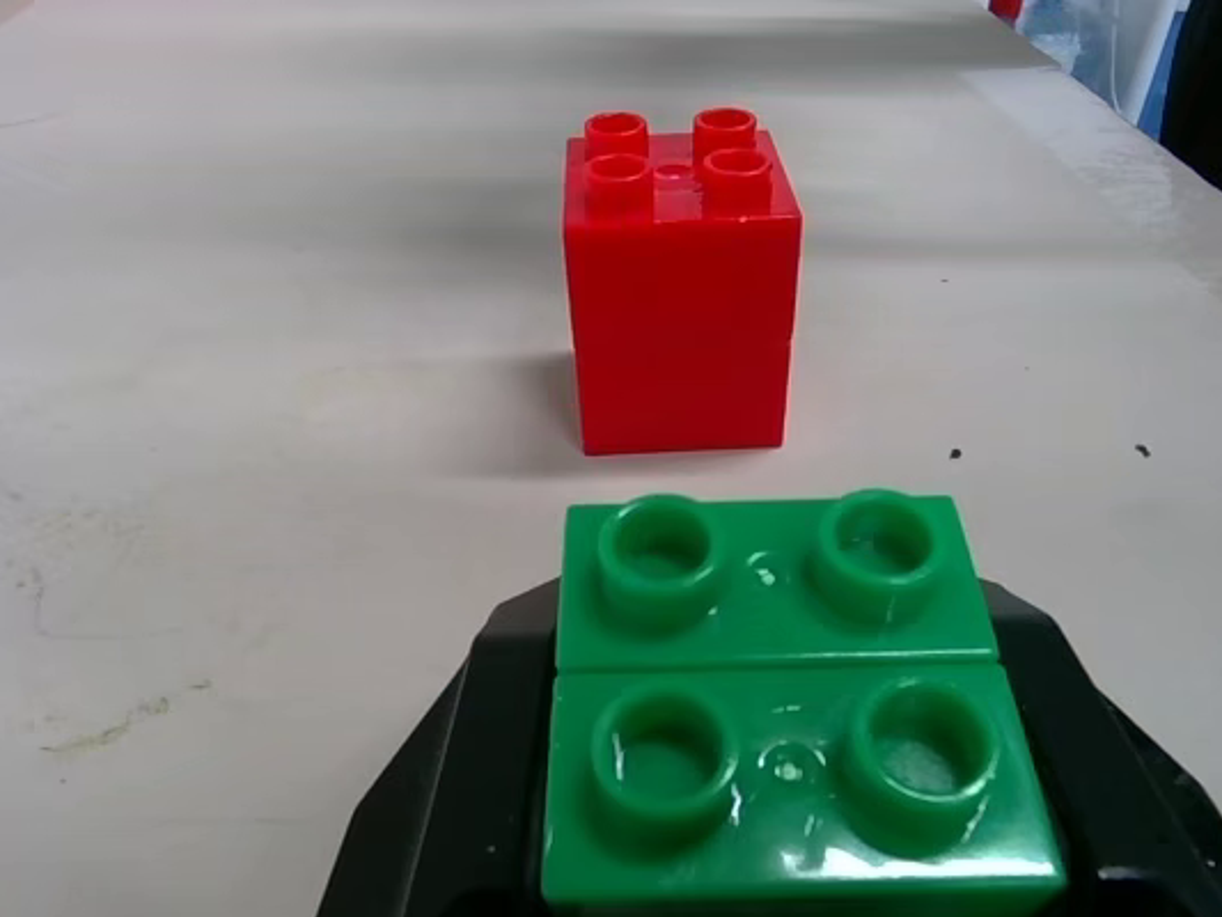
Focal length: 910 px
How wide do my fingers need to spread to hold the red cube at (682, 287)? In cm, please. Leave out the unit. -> 3.0
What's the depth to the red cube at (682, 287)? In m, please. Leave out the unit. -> 0.119
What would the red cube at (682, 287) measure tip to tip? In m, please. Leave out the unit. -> 0.048
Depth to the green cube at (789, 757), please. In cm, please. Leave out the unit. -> 6.4
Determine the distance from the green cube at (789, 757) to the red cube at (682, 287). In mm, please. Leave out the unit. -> 75
